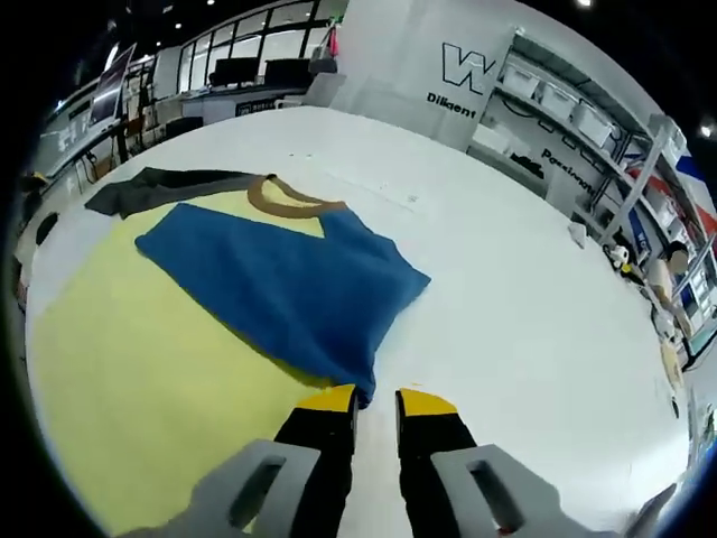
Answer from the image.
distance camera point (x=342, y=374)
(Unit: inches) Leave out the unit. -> 5.2
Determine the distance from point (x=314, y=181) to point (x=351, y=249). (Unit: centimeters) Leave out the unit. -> 16.3
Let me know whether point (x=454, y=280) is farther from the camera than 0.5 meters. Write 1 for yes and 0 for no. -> 0
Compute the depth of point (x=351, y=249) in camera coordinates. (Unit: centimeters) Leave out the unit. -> 21.8
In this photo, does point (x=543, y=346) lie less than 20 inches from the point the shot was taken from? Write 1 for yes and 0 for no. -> 1
